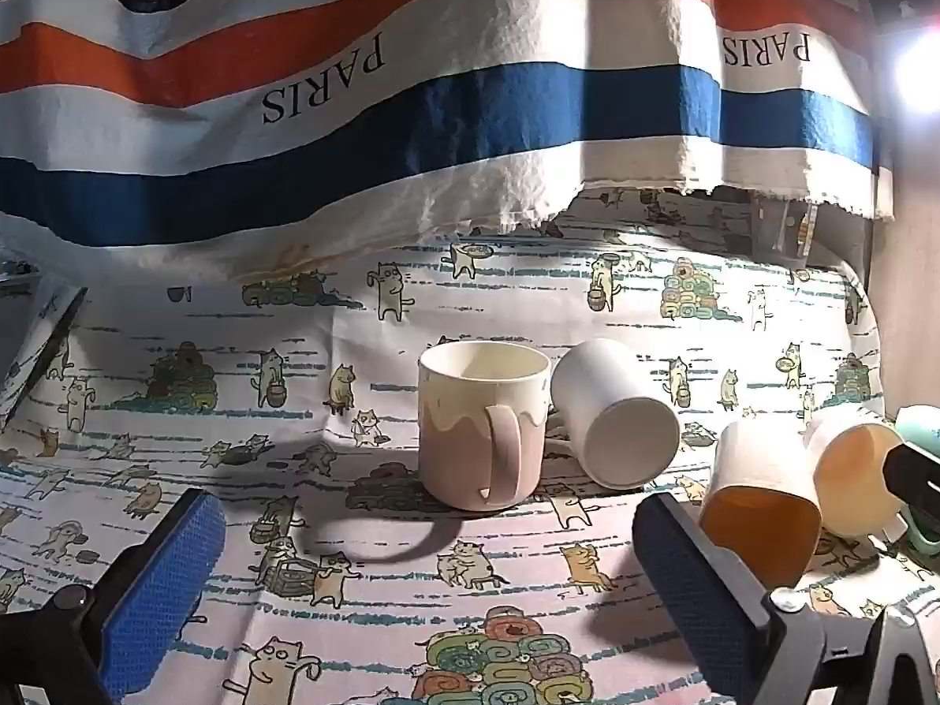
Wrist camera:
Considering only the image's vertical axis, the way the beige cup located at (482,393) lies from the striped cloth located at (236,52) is down.
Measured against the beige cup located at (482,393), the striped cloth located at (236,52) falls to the left in the image.
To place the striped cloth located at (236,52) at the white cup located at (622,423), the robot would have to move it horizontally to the right in the image.
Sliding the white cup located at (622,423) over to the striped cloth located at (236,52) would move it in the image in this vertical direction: up.
